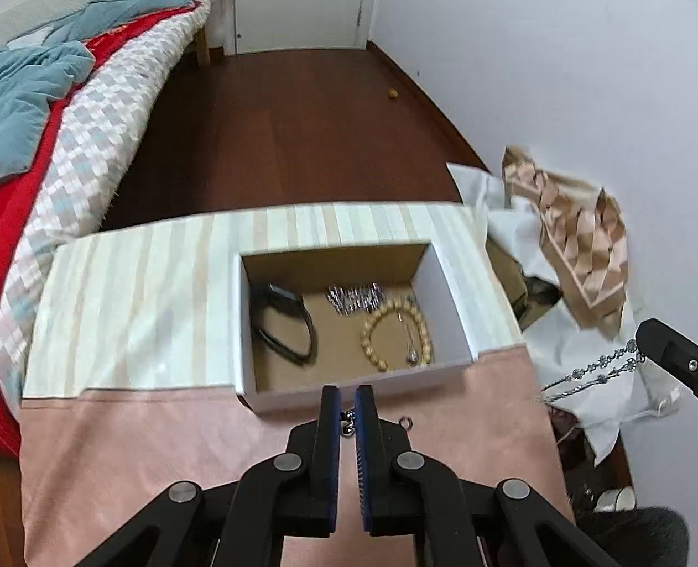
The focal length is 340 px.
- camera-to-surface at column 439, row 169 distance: 123 cm
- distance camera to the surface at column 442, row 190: 116 cm
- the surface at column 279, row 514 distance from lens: 6 cm
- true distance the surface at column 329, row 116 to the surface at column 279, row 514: 151 cm
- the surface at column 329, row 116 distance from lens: 135 cm
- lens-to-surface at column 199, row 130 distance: 122 cm
